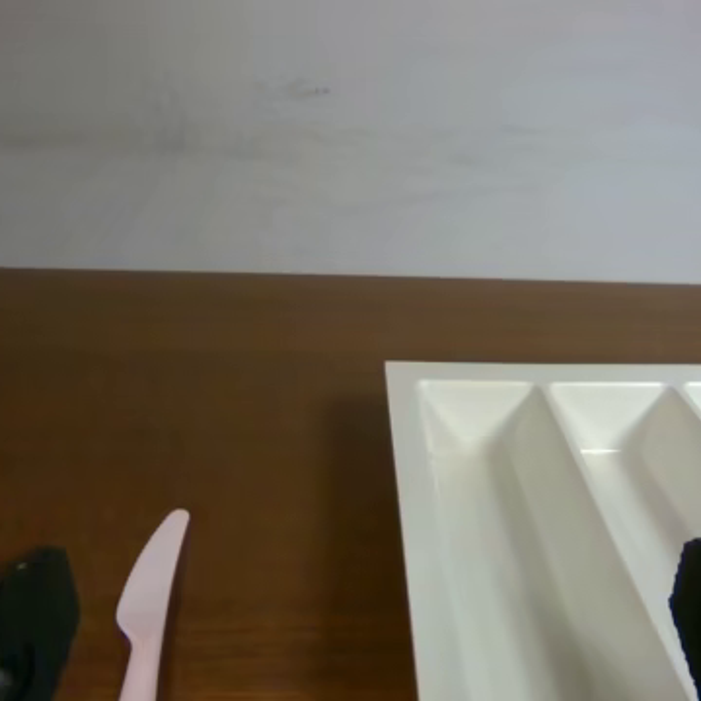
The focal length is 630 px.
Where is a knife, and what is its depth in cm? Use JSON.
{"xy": [150, 581], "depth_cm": 29.0}
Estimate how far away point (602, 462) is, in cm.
38.6
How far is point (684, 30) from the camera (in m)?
0.530
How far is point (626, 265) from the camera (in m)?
0.626
